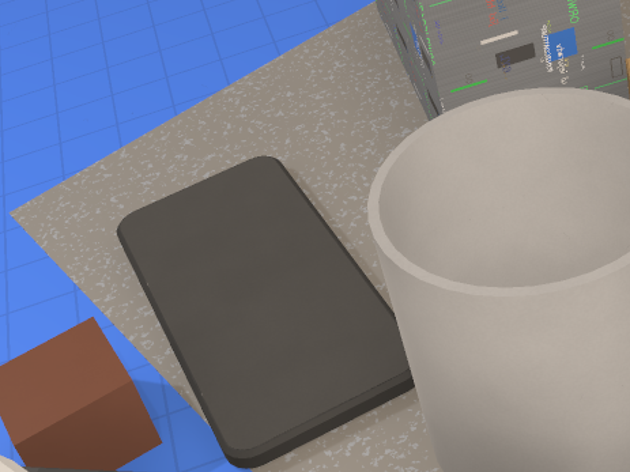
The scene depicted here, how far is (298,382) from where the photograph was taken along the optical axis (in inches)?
15.75

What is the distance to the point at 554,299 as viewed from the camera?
28.9 cm

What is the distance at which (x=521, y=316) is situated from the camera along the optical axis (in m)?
0.29

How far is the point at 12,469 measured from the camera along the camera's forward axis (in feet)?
0.76

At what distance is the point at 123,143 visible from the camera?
547 mm

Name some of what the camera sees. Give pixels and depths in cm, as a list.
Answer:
- phone [264,310]: 43.0 cm
- mug [581,343]: 29.8 cm
- block [72,404]: 38.6 cm

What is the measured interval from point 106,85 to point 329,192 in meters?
0.16

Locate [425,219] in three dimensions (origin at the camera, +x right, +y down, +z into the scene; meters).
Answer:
(0.032, -0.005, 0.359)

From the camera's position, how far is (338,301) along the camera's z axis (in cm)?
42.4

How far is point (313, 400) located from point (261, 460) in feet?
0.08

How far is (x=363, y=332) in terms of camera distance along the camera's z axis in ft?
1.34

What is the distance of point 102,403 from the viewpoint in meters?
0.39

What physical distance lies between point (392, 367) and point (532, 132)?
0.294 feet

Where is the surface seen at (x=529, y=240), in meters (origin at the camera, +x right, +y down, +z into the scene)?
(0.066, 0.001, 0.383)
